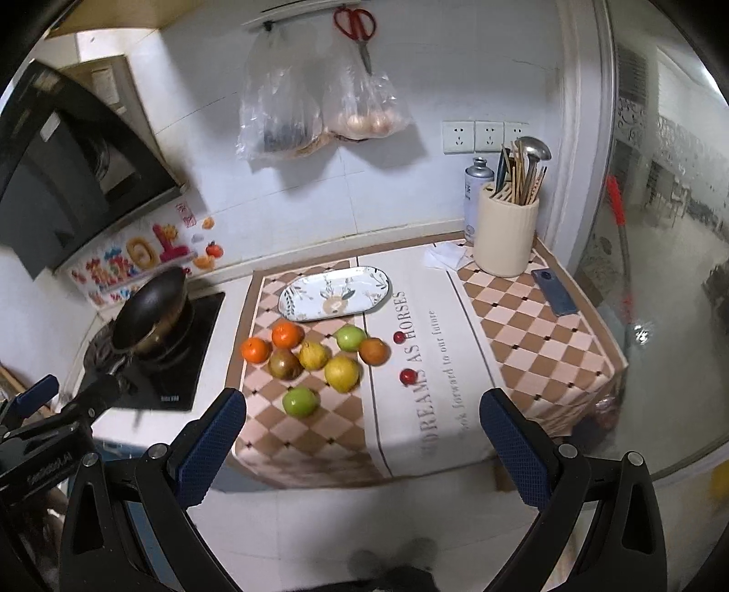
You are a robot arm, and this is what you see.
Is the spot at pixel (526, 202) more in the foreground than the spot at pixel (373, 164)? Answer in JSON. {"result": true}
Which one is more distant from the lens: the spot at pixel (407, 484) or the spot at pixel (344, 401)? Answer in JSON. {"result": "spot at pixel (407, 484)"}
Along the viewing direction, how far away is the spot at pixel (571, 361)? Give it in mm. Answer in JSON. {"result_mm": 463}
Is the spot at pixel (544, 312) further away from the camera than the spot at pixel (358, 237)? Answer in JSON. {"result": false}
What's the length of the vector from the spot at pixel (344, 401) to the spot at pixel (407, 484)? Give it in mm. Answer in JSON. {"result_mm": 804}
